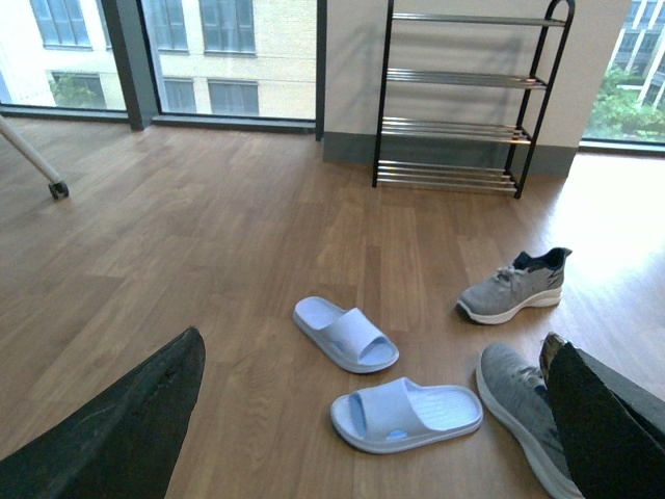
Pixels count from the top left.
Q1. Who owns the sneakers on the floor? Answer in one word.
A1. Unknown

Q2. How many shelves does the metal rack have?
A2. The rack has four shelves.

Q3. Compute the depth of the small wheel near (59, 190) in camera coordinates. Reply in plain English.
A3. The small wheel near (59, 190) is at a depth of 130.3 centimeters.

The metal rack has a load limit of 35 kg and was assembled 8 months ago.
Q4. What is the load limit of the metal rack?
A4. 35 kg

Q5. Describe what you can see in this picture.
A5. A pair of light-coloured slides and a pair of grey sneakers lie scattered on a wood-look floor, with an empty metal rack and large windows behind them and two dark gripper fingers in the foreground.

